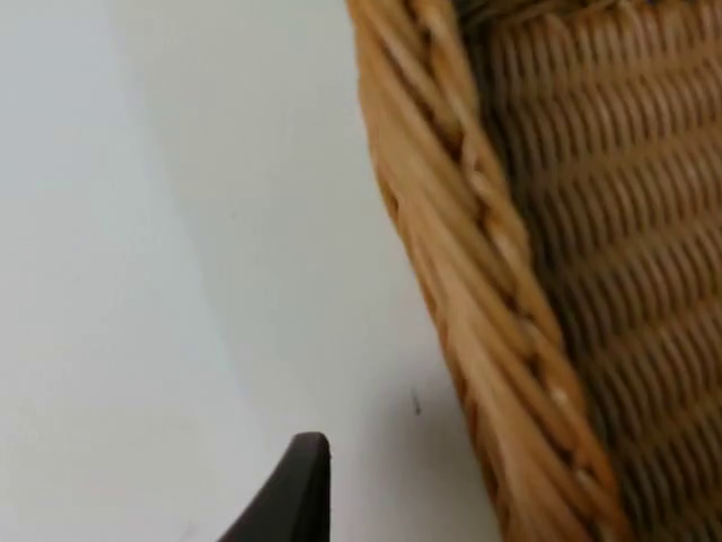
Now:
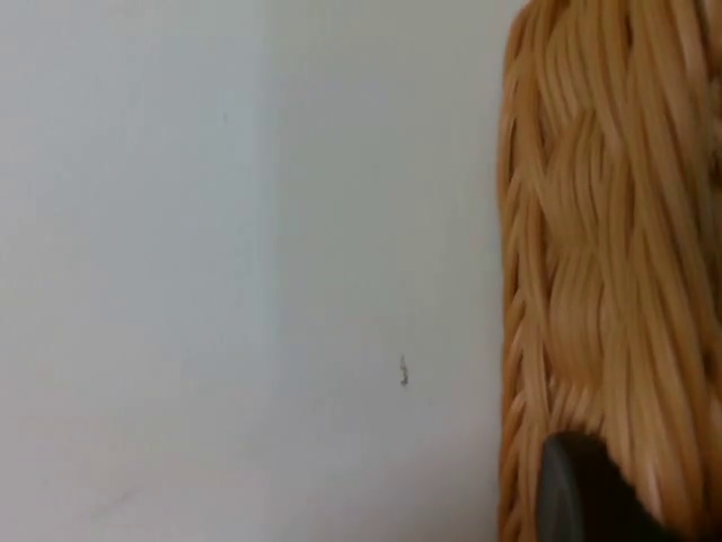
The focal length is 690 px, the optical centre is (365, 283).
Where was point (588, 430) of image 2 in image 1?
moved
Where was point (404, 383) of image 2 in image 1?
[417, 412]
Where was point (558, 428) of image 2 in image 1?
moved
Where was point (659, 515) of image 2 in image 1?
moved
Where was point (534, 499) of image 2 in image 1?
on the gripper
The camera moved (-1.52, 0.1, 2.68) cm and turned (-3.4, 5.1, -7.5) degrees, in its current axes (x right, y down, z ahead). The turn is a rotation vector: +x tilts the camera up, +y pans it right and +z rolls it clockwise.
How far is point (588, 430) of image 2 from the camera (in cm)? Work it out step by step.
Same point in image 1: it moved, so can't triangulate
Estimated depth ~ 12.6 cm
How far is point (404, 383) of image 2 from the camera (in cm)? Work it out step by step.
Same point in image 1: (417, 412)
Lens distortion: small
Corrected for the turn = (417, 412) rotated by (3.4, -5.1, 7.5) degrees = (341, 372)
Parallax in x = 341 - 404 = -63 px
Pixels from centre = 341 - 365 = -24 px
Depth = (focal length * move right - pixels from centre * move ahead) / parallax = (690 * (-1.52) - (-24) * 2.68) / (-63) = (-1048.8 - (-64.32)) / (-63) = -984.48 / (-63) = 15.6 cm
